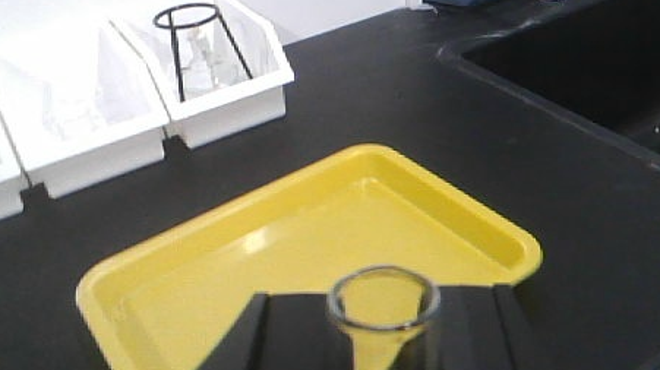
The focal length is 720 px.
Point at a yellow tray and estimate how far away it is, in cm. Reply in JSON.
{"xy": [161, 301], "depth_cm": 62.8}
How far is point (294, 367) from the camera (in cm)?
10.1
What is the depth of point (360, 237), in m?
0.678
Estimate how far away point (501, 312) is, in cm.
11.4
